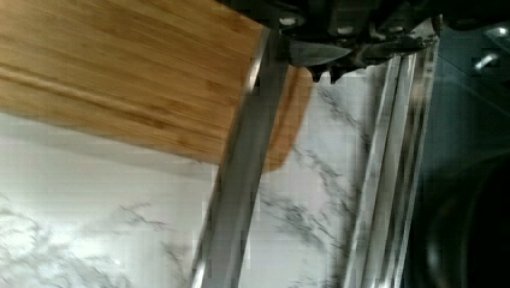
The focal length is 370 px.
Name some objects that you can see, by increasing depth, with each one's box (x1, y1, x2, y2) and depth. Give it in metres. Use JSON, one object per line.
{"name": "black pan", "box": [410, 155, 510, 288], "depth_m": 0.245}
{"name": "wooden cutting board", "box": [0, 0, 312, 168], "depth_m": 0.249}
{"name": "black stove", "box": [402, 23, 510, 288], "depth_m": 0.355}

